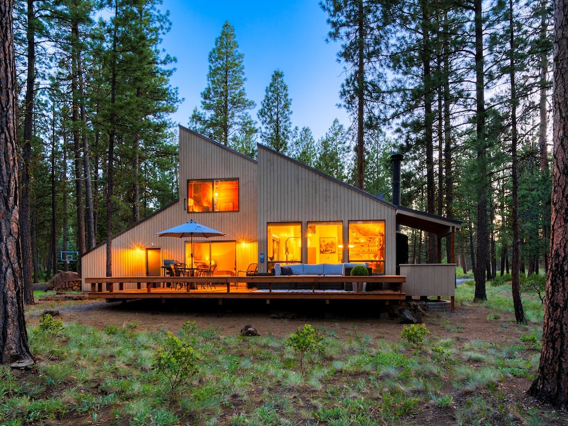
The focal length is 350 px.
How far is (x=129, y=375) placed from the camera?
4.07 m

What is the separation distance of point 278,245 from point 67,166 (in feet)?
55.7

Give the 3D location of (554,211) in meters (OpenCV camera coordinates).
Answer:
(2.50, -0.01, 3.15)

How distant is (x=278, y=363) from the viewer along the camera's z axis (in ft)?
16.1

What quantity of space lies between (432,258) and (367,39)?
32.9ft

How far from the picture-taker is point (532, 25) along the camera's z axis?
7766mm

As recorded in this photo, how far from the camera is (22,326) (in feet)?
13.2

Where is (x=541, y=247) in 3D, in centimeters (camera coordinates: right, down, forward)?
(1521, 204, 2012)

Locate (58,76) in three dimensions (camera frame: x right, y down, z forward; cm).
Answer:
(-812, -489, 1283)

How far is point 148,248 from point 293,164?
6.52 meters

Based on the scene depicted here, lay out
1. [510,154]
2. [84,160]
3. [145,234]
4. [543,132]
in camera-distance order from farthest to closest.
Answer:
[543,132], [84,160], [145,234], [510,154]

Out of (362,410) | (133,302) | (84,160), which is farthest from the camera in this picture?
(84,160)

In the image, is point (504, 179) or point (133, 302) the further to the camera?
point (133, 302)

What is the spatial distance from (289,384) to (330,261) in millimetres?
7930

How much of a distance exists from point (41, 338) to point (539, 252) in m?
24.9

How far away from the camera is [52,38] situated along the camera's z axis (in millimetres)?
10806

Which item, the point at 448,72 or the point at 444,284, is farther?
the point at 448,72

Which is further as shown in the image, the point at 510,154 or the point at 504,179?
the point at 504,179

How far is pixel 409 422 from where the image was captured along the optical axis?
292cm

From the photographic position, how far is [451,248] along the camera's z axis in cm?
1125

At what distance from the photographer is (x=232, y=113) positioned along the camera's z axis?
22033 millimetres

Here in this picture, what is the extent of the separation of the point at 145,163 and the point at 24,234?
1131 centimetres

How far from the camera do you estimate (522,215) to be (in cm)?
2135
